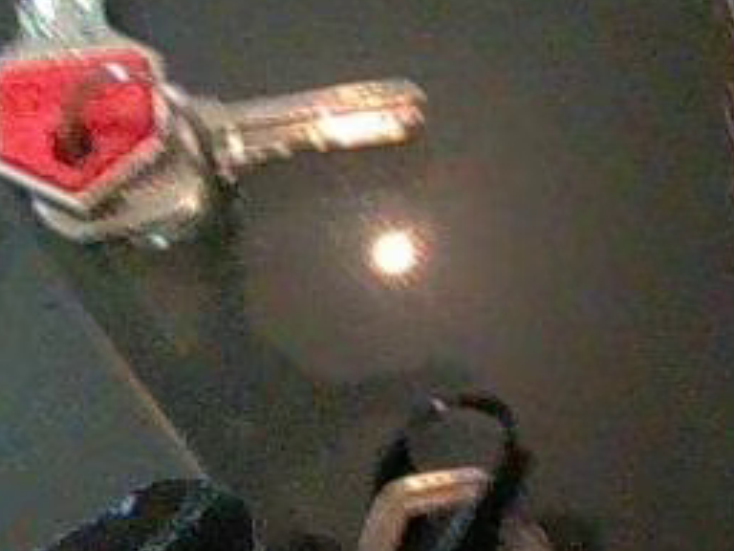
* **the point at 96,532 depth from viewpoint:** 88 millimeters
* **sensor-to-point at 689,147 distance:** 135 millimeters
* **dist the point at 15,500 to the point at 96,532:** 43 millimeters
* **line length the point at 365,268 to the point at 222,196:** 18 millimeters
